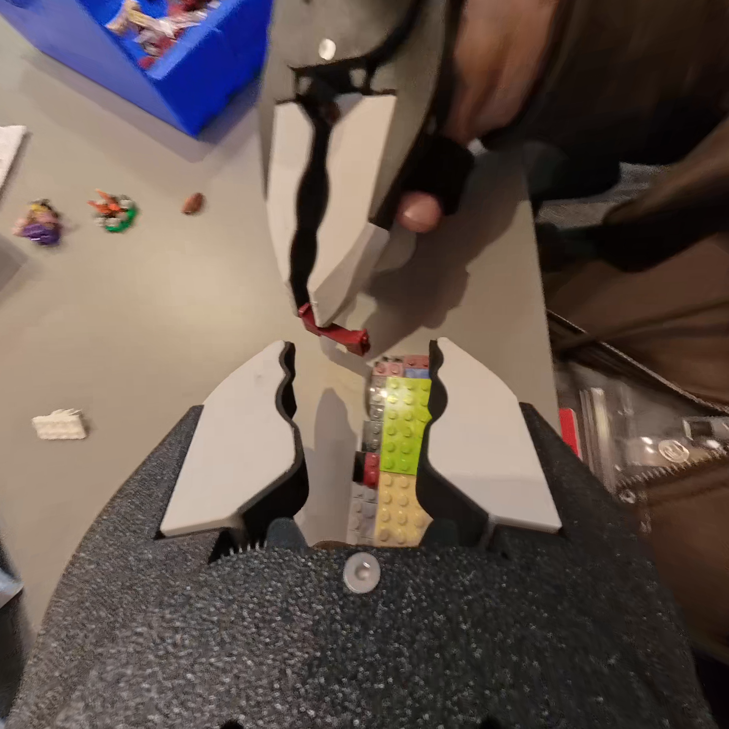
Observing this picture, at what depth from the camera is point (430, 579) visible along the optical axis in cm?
4.9

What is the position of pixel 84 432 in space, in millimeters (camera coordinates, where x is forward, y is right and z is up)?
(202, -185, -45)

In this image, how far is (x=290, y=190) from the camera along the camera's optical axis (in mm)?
139

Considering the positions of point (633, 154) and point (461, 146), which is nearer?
point (461, 146)

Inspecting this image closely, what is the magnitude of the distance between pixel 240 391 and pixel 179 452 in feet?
0.081

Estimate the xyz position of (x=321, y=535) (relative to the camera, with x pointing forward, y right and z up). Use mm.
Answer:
(169, -24, -94)

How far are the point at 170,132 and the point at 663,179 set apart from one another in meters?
0.367

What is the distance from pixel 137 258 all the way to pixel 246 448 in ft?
0.795

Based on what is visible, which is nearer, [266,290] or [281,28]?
[281,28]

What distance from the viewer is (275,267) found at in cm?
22.0

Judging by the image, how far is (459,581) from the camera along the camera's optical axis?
49 mm

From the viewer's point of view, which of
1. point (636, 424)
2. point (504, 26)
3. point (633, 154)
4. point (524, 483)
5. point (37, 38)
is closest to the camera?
point (524, 483)

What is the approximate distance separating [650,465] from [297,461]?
169mm

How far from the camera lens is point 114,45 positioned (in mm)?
191

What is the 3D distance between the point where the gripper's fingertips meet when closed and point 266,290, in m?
0.107

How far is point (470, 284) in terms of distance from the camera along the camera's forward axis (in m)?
0.197

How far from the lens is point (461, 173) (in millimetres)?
132

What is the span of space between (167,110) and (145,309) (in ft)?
0.512

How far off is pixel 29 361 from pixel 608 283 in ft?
1.304

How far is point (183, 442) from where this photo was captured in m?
0.078

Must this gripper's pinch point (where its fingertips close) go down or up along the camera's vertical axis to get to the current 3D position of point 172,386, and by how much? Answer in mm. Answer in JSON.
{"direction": "down", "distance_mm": 25}

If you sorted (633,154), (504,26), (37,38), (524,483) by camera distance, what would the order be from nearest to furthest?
(524,483) < (504,26) < (633,154) < (37,38)

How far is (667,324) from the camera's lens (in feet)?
0.490

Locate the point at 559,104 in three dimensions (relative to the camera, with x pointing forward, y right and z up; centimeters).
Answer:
(15.2, 9.7, 12.9)

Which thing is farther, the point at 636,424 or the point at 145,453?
the point at 145,453

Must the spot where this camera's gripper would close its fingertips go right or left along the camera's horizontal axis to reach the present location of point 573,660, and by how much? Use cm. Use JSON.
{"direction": "right", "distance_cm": 2.9}

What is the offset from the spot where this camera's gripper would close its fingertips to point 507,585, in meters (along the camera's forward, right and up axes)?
(-0.096, 0.023, -0.045)
